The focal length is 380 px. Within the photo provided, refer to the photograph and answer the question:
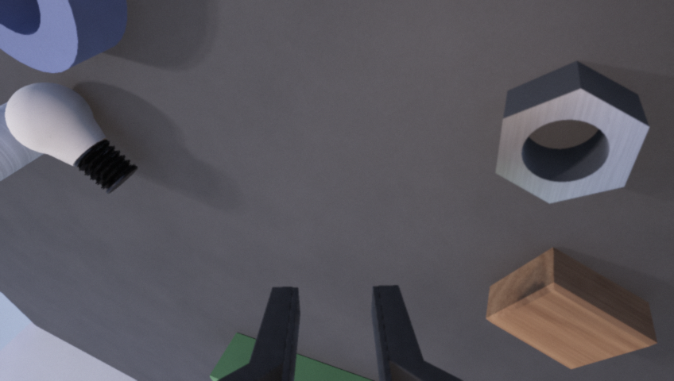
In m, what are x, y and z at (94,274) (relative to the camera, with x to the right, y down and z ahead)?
(-0.204, 0.070, 0.316)

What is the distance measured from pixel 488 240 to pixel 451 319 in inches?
2.11

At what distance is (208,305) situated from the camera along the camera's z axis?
0.858 feet

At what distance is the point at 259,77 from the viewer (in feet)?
0.382

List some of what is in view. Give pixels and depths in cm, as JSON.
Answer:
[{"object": "nut", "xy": [582, 159], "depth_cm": 8.7}, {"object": "bulb", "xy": [66, 132], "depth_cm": 14.5}, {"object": "block", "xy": [570, 311], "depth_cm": 10.8}]

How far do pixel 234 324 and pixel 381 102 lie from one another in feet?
0.711

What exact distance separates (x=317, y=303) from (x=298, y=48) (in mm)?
136

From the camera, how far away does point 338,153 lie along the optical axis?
0.408 ft

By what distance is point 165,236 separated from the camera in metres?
0.215

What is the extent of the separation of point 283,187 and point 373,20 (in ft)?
0.244

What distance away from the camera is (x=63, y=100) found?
144 millimetres

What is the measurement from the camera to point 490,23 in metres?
0.083

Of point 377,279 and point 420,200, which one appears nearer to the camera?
point 420,200

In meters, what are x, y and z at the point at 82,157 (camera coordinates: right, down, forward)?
(-0.101, -0.013, 0.150)

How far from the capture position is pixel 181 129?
0.148 m

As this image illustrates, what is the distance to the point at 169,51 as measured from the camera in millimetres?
124

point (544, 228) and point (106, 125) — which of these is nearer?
point (544, 228)

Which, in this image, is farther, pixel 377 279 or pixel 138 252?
pixel 138 252
